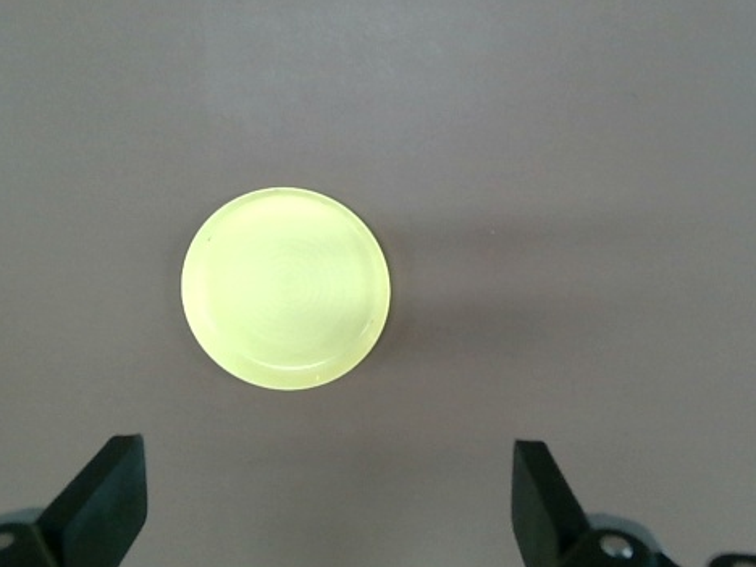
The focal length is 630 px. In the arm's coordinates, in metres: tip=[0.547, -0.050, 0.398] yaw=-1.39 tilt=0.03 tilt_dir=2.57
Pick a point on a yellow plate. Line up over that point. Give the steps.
Yellow plate: pixel (283, 275)
Going straight down, the gripper lands at: (368, 231)
Gap right in the image ~ -0.079 m
Gap up in the image ~ -0.041 m
Image right, in the arm's axes = (cos(yaw), sin(yaw)) = (cos(-1.39), sin(-1.39)) = (0.180, -0.984)
Image up, in the arm's axes = (-sin(yaw), cos(yaw)) = (0.984, 0.180)
Move = gap right * image right + gap up * image up = -0.079 * (0.180, -0.984) + (-0.041) * (0.984, 0.180) = (-0.055, 0.070) m
New position = tip + move = (0.547, -0.050) + (-0.055, 0.070) = (0.492, 0.020) m
Length of the move = sqrt((-0.055)**2 + 0.070**2) = 0.089 m
Lined up already (within 0.02 m)? 0.089 >= 0.02, so no
